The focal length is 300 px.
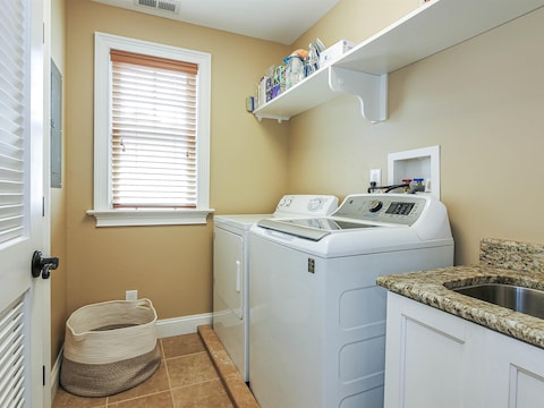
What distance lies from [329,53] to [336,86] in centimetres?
21

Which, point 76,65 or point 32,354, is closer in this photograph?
point 32,354

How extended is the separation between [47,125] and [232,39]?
1955 mm

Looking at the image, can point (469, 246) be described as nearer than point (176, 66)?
Yes

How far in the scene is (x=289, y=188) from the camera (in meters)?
2.79

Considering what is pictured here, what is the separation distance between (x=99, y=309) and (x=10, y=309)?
1.50 m

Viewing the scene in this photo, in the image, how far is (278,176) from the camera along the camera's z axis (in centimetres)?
276

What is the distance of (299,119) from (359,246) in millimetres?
1710

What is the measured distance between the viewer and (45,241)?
39.3 inches

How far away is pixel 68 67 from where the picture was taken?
6.57ft

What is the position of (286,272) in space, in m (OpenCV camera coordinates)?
(0.06, 0.30, 1.32)

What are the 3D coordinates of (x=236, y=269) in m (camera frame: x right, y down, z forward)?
(-0.23, 0.41, 1.86)

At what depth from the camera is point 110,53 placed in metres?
2.12

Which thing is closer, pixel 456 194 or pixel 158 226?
pixel 456 194

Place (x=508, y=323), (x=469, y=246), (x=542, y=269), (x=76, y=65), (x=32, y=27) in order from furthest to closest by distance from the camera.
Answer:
(x=76, y=65) > (x=469, y=246) > (x=542, y=269) > (x=32, y=27) > (x=508, y=323)

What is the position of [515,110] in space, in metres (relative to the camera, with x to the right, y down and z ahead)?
(0.94, -0.37, 1.23)

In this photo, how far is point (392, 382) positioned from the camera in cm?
99

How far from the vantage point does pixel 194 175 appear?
242cm

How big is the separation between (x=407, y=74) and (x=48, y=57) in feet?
5.41

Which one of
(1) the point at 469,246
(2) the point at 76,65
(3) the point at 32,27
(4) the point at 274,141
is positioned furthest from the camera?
(4) the point at 274,141

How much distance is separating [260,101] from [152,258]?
1.57 m

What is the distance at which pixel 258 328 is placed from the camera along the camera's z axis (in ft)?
5.17

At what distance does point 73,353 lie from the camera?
1674 mm
